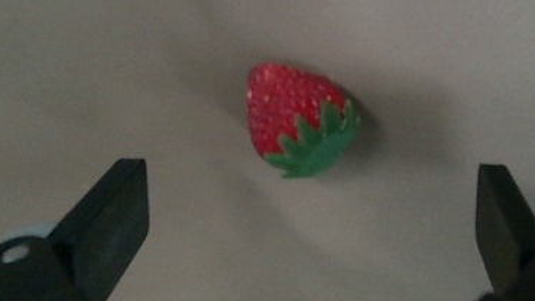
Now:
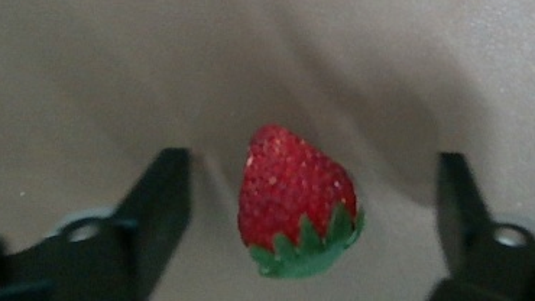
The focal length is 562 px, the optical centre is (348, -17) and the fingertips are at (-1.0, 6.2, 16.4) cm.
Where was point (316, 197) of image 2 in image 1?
[304, 99]
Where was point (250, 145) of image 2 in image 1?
[248, 82]
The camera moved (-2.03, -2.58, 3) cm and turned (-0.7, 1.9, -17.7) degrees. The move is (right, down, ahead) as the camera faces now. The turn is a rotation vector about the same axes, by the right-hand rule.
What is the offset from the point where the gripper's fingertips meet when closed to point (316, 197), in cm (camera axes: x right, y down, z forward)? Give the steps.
Same point in image 1: (304, 99)
Lens distortion: small
Without the rotation = (304, 99) rotated by (0.7, -1.9, 17.7) degrees = (253, 71)
Parallax in y = 71 - 197 = -126 px
Pixels from centre = 71 - (-17) = 88 px
Depth = (focal length * move down - pixels from centre * move ahead) / parallax = (562 * (-2.58) - 88 * 3) / (-126) = (-1449.96 - 264) / (-126) = -1713.96 / (-126) = 13.6 cm
Right of the camera = (x - centre x) * depth / focal length = (316 - 348) * 13.6 / 562 = -0.8 cm
Down from the camera = (y - centre y) * depth / focal length = (197 - (-17)) * 13.6 / 562 = 5.2 cm
Offset = (right, down, depth) - fingertips = (-0.8, 5.2, 13.6) - (-1.0, 6.2, 16.4) = (0.2, -1.0, -2.8) cm
Between the fingers? maybe
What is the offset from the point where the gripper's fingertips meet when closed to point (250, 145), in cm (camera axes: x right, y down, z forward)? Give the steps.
Same point in image 1: (248, 82)
Lens distortion: small
Without the rotation = (248, 82) rotated by (0.7, -1.9, 17.7) degrees = (205, 38)
Parallax in y = 38 - 145 = -107 px
Pixels from centre = 38 - (-17) = 55 px
Depth = (focal length * move down - pixels from centre * move ahead) / parallax = (562 * (-2.58) - 55 * 3) / (-107) = (-1449.96 - 165) / (-107) = -1614.96 / (-107) = 15.1 cm
Right of the camera = (x - centre x) * depth / focal length = (250 - 348) * 15.1 / 562 = -2.6 cm
Down from the camera = (y - centre y) * depth / focal length = (145 - (-17)) * 15.1 / 562 = 4.4 cm
Offset = (right, down, depth) - fingertips = (-2.6, 4.4, 15.1) - (-1.0, 6.2, 16.4) = (-1.6, -1.8, -1.3) cm
Between the fingers? no
